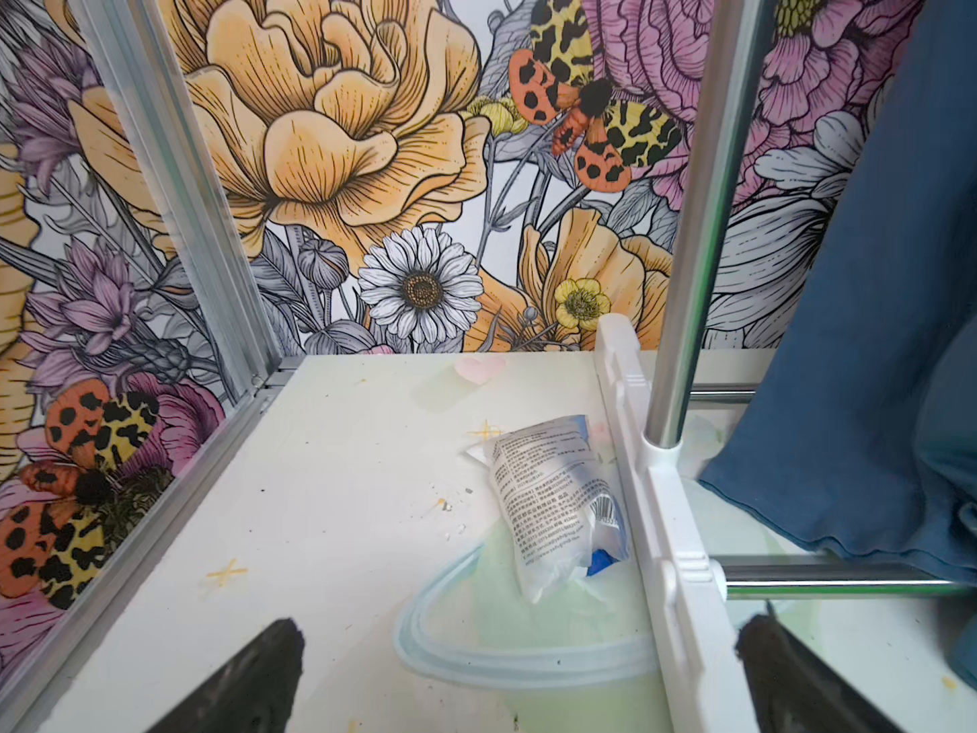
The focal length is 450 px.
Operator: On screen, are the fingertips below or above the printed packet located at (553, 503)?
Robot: below
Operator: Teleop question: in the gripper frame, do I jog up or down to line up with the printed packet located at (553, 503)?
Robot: down
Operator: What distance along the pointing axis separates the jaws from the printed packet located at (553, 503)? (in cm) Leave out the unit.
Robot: 15.5
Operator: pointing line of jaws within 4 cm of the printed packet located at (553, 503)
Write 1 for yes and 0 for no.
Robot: 0
